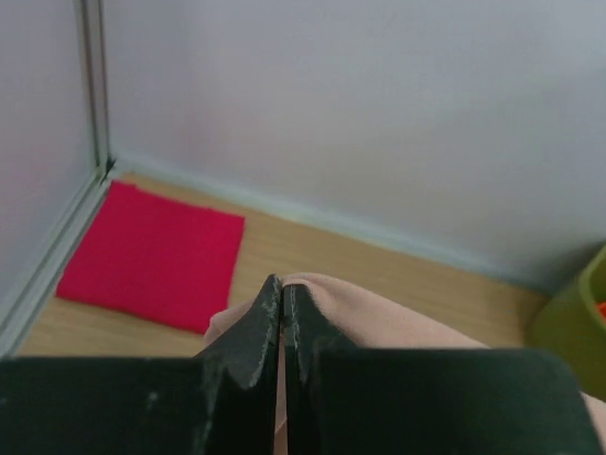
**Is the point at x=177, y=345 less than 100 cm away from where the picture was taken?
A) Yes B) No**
A) Yes

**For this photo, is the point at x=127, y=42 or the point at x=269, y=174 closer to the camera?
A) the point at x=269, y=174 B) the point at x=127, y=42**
B) the point at x=127, y=42

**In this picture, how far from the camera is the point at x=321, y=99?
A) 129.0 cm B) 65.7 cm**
B) 65.7 cm

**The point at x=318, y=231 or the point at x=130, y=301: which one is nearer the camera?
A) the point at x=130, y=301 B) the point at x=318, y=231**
A) the point at x=130, y=301

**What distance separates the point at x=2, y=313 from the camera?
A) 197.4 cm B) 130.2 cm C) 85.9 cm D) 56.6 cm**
D) 56.6 cm

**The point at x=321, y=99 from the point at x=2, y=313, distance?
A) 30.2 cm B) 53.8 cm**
B) 53.8 cm

